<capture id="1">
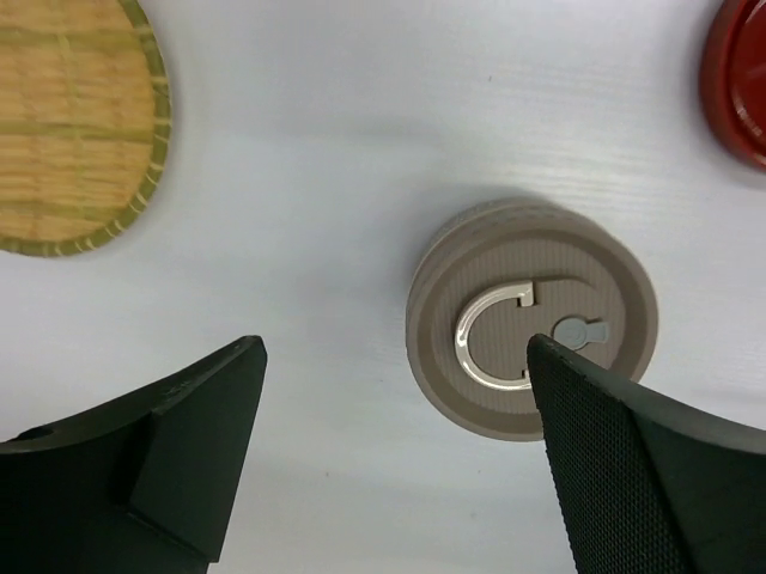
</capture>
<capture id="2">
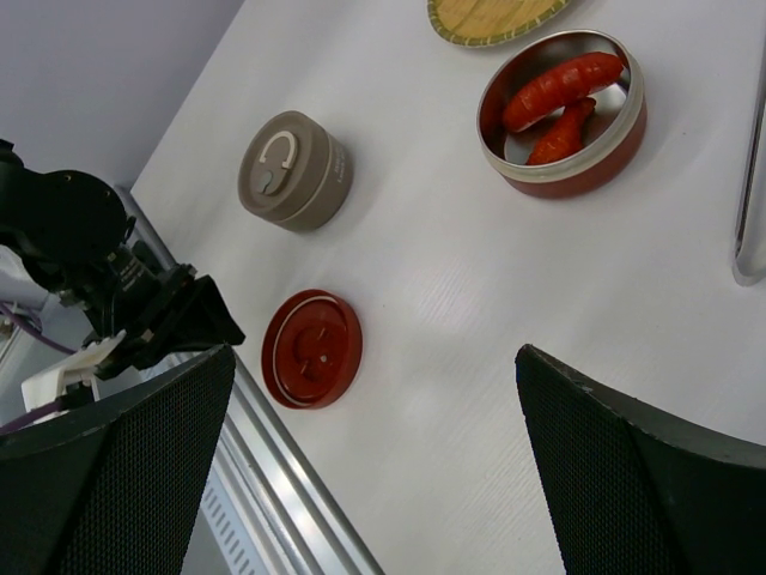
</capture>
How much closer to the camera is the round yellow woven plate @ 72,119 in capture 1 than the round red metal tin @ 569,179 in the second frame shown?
0.072 metres.
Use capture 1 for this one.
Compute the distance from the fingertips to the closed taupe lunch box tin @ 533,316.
0.091 metres.
